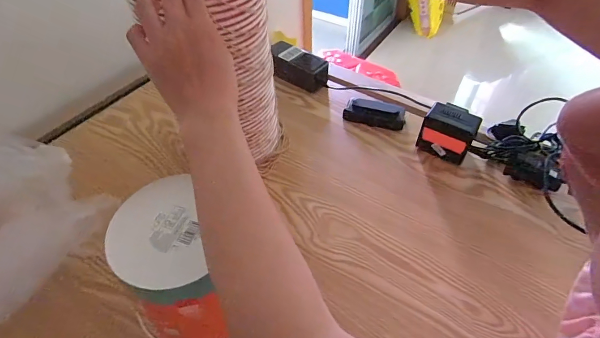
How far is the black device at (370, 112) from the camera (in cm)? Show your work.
Endpoints: (343, 110), (405, 122)
Real size ≈ 11.4 cm
Size in the image = sqrt((405 - 343)^2 + (122 - 110)^2) = 63 px
Focal length ≈ 350 px
Distance = focal length * real size / size in the image = 350 * 11.4 / 63 = 63.3 cm
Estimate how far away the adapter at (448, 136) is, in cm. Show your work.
Endpoints: (464, 108), (441, 159)
Real size ≈ 8.9 cm
Size in the image = sqrt((464 - 441)^2 + (159 - 108)^2) = 56 px
Distance = focal length * real size / size in the image = 350 * 8.9 / 56 = 55.6 cm
